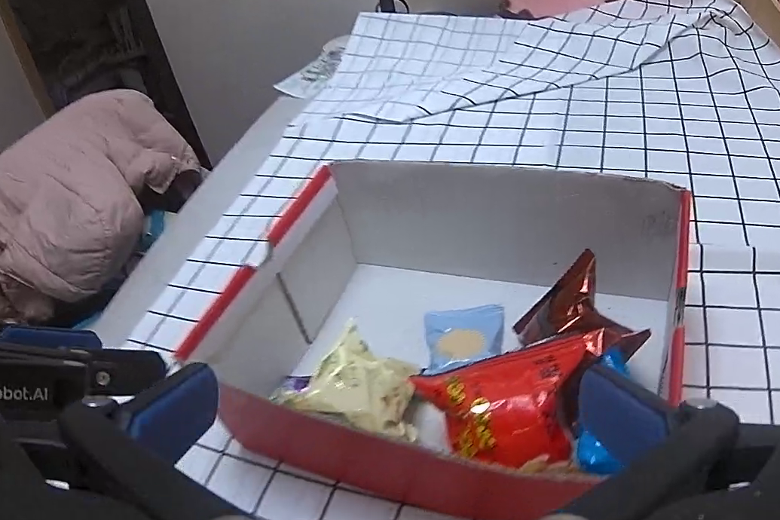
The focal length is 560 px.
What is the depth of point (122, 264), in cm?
100.2
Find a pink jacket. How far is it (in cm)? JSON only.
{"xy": [55, 216], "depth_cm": 90.4}
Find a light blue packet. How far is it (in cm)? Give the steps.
Location: (469, 335)
Edge pixels: (427, 343), (502, 334)
Span in pixels = √((502 - 427)² + (343 - 334)²) = 76 px
True span ≈ 5.6 cm
Distance = focal length × true span / span in pixels = 560 × 5.6 / 76 = 41.3 cm
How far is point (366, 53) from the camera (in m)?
0.860
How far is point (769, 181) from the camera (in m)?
0.478
